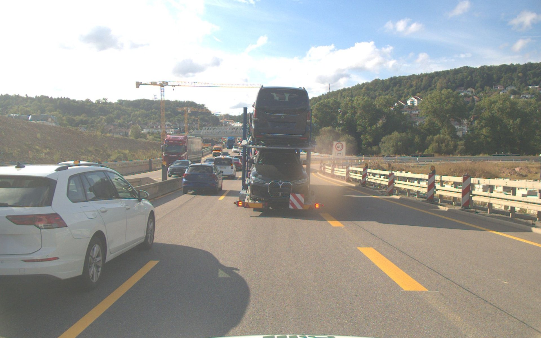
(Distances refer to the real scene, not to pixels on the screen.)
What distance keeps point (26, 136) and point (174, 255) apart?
41.2 m

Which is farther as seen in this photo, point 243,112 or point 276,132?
point 243,112

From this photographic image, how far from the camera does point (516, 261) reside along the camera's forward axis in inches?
298

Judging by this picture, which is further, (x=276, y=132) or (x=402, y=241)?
(x=276, y=132)

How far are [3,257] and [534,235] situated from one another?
10675 millimetres

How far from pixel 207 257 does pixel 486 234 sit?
6.82 meters

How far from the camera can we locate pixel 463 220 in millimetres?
13270

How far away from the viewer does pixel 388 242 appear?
30.2 ft

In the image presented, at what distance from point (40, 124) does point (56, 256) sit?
53.3 meters

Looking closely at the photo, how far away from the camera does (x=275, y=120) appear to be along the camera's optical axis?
13.9 m

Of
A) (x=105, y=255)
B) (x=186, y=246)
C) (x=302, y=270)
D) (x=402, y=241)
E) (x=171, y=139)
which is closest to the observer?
(x=105, y=255)

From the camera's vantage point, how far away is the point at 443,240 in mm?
9695

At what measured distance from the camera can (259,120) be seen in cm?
1386

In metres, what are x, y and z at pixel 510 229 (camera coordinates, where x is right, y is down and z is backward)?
(6.04, 1.54, -11.65)

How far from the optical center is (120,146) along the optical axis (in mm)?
73873

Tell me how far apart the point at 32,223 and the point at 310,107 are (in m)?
10.4

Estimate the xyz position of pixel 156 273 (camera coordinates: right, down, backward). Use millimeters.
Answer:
(-1686, 1449, -6471)

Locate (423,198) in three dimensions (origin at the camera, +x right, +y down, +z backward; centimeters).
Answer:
(704, 145, -2151)

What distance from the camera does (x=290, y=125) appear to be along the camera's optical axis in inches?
547

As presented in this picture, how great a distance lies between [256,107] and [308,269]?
762 cm

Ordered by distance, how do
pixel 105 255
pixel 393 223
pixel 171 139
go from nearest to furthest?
pixel 105 255
pixel 393 223
pixel 171 139

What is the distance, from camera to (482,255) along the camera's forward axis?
26.6 feet

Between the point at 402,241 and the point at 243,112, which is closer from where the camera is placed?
the point at 402,241
